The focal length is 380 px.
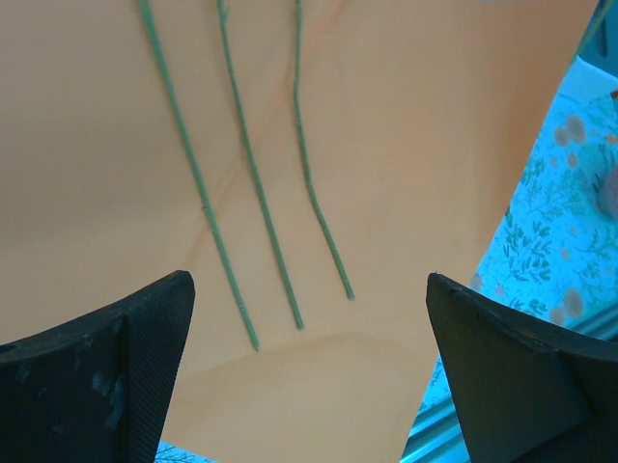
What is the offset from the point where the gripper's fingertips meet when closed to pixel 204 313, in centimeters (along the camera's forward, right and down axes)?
(17.5, -8.8, 5.1)

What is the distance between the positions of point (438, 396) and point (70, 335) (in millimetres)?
404

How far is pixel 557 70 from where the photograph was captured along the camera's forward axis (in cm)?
53.2

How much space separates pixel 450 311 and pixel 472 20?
540 mm

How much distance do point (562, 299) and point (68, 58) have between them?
24.32 inches

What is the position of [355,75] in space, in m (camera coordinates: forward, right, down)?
(0.425, 0.057, -0.177)

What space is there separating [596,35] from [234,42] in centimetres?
50.8

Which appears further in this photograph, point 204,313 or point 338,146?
point 338,146

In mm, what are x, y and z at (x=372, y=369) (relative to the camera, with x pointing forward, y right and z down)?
(376, 67, 137)

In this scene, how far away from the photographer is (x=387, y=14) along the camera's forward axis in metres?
0.458

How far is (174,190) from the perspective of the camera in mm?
331

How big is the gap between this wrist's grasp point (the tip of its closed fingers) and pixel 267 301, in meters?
0.205

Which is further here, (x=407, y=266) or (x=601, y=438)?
(x=407, y=266)

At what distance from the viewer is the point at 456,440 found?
1.323 feet

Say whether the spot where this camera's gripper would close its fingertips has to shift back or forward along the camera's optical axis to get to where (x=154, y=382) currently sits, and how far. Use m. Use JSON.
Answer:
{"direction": "back", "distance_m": 0.037}

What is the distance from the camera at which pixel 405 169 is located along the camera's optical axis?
431mm

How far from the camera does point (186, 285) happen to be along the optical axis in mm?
142

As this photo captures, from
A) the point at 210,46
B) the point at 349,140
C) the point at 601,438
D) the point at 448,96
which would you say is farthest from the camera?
the point at 448,96

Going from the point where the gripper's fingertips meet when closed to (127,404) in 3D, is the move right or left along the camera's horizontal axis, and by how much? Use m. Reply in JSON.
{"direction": "left", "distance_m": 0.047}

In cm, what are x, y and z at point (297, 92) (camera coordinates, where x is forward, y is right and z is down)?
(39.3, -0.8, -14.6)

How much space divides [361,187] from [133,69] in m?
0.244

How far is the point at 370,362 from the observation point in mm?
376

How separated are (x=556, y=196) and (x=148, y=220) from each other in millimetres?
529

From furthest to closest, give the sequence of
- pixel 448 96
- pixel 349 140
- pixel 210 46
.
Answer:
pixel 448 96 > pixel 349 140 > pixel 210 46

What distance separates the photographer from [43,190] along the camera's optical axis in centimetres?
29.3

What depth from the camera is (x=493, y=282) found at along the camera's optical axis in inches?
17.95

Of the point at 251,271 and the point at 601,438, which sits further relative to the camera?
the point at 251,271
